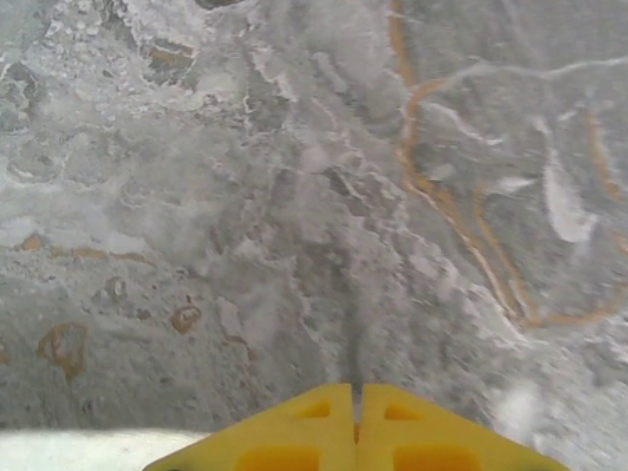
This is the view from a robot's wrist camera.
Along the camera's viewing axis, the surface at (513, 330) is 17.2 cm out.
The image puts the surface at (322, 162) at a depth of 15.7 cm.
The scene depth at the surface at (110, 268) is 15.6 cm.
In this image, the depth of the surface at (211, 427) is roughly 16.7 cm.
The surface at (397, 445) has a depth from the camera of 7.1 cm.
The straight-line distance between the surface at (397, 445) and the surface at (155, 263) is 10.4 cm.
